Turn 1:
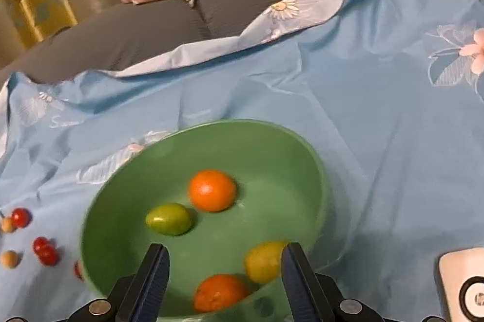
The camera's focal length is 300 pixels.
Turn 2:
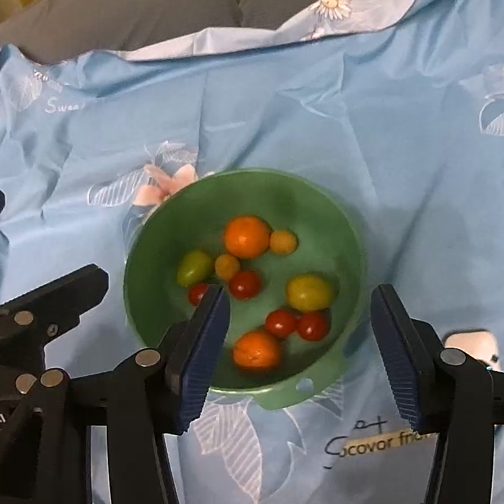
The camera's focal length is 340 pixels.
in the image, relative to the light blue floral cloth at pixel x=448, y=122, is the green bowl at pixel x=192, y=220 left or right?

left

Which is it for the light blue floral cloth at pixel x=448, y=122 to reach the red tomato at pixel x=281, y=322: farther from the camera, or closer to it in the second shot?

closer

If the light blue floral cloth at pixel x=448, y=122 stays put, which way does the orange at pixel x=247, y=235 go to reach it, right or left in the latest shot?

right

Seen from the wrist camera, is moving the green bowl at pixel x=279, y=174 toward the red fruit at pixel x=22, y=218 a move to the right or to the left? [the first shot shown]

left

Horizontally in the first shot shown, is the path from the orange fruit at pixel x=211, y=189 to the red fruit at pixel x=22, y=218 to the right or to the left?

left

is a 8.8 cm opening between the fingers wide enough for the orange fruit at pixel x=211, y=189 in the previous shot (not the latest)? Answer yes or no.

Yes

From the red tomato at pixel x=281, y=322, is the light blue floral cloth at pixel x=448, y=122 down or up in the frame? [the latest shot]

up

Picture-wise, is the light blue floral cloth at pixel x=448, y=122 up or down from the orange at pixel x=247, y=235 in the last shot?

up

